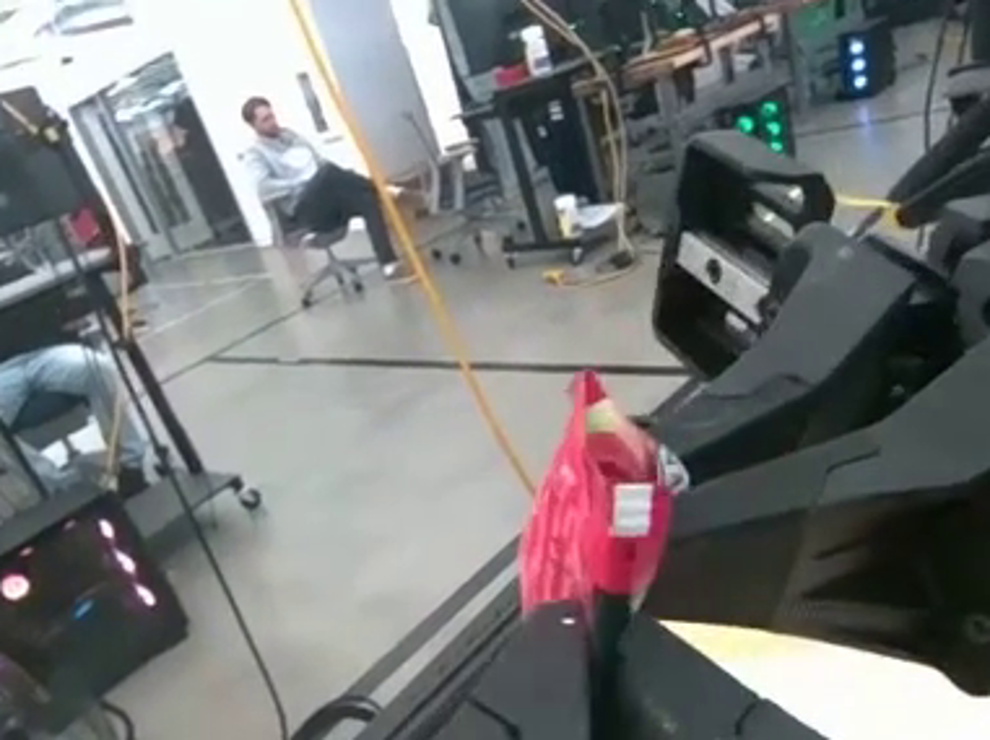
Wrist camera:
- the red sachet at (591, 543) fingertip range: 11 mm
